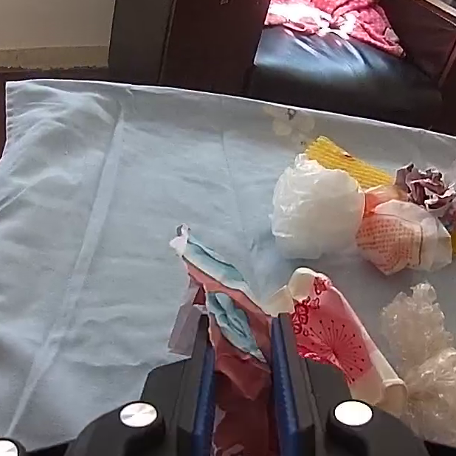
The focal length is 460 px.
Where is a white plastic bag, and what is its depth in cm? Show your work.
Position in the image: (317, 205)
Edge pixels: (272, 199), (359, 224)
Span in the image = √((359 - 272)² + (224 - 199)²) = 91 px
True span ≈ 5.7 cm
Distance from the camera = focal length × true span / span in the image = 460 × 5.7 / 91 = 28.8 cm
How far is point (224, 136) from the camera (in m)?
0.38
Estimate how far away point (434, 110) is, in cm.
110.4
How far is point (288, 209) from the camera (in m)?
0.28
